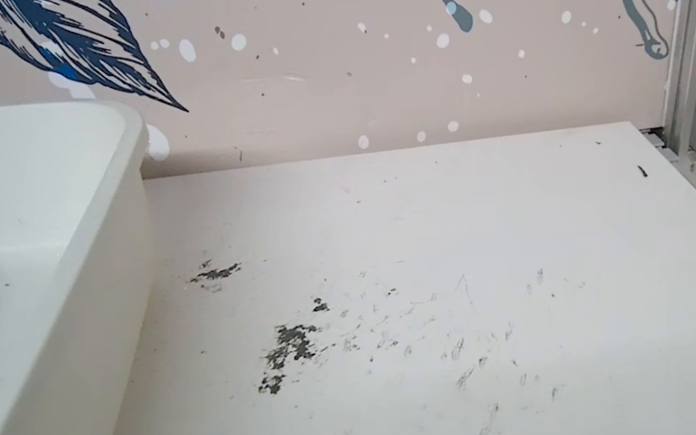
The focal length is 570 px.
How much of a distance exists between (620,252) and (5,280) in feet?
1.230

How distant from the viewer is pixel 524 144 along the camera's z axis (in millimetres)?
464

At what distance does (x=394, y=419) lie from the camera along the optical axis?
0.843 feet

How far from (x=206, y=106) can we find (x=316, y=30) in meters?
0.106

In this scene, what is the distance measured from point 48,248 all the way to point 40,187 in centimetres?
3.6

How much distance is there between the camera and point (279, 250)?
0.389 metres

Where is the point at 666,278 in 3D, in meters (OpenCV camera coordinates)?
(0.185, 0.033, 0.299)

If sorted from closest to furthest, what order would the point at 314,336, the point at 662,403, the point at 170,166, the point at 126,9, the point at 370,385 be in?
the point at 662,403, the point at 370,385, the point at 314,336, the point at 126,9, the point at 170,166

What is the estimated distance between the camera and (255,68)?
0.491 m

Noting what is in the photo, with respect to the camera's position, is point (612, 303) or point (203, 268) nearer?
point (612, 303)

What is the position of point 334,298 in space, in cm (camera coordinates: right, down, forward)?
(-0.4, 4.4, 33.8)

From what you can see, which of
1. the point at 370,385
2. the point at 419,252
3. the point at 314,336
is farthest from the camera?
the point at 419,252

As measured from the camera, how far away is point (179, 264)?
39.5 centimetres

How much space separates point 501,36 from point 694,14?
0.531ft

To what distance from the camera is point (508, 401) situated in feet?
0.825

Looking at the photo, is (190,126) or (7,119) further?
(190,126)

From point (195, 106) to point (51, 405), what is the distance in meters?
0.334

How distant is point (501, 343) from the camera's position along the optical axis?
0.284 metres

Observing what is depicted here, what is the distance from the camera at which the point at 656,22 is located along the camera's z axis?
1.470 ft

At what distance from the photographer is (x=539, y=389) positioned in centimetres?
25.4

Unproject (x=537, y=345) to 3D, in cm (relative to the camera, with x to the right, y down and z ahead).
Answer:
(9.8, 6.1, 27.7)

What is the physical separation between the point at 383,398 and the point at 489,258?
117mm

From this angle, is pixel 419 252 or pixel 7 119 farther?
pixel 7 119
